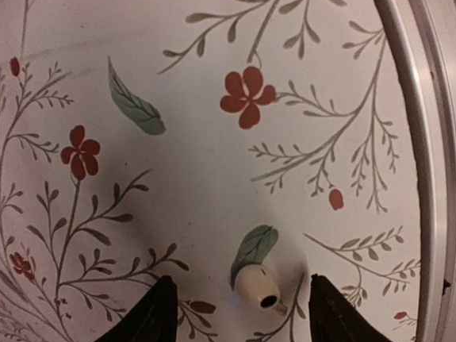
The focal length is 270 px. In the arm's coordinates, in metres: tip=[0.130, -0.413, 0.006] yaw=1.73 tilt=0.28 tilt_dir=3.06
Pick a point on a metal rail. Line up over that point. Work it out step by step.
Metal rail: at (435, 163)
Going straight down, the gripper lands at: (243, 285)
Gap right in the picture ~ 0.082 m
Gap up in the picture ~ 0.046 m
Picture right, in the arm's axes = (cos(yaw), sin(yaw)) = (cos(1.73), sin(1.73)) = (-0.159, 0.987)
Picture up, in the arm's axes = (-sin(yaw), cos(yaw)) = (-0.987, -0.159)
Move = gap right * picture right + gap up * picture up = 0.082 * (-0.159, 0.987) + 0.046 * (-0.987, -0.159) = (-0.058, 0.074) m
Target = tip + move = (0.130, -0.413) + (-0.058, 0.074) = (0.072, -0.339) m
Length of the move = sqrt((-0.058)**2 + 0.074**2) = 0.094 m
Lined up before the move (within 0.02 m)? 0.094 >= 0.02, so no
